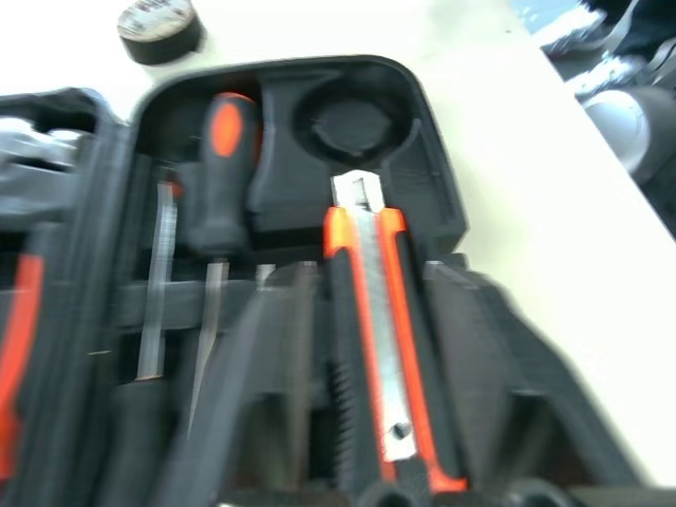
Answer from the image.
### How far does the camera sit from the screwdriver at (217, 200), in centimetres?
Approx. 17.5 centimetres

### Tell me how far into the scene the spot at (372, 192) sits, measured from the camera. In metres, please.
Approx. 0.162 metres

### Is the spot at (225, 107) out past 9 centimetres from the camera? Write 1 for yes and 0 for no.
1

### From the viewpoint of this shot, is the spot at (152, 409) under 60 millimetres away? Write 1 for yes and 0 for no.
0

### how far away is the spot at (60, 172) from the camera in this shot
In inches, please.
Approx. 7.8 inches

